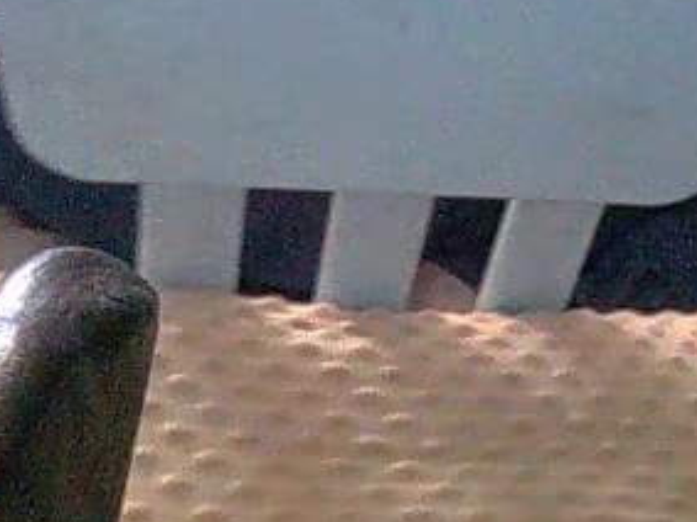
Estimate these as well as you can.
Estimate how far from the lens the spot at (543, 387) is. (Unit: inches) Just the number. 18.5
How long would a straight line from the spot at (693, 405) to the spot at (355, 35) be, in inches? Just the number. 9.6
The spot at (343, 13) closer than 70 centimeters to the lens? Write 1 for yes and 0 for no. 1
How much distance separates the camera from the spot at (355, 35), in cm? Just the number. 40.5
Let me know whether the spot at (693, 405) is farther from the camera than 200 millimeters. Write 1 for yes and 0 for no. 1
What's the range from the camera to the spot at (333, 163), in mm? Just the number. 446
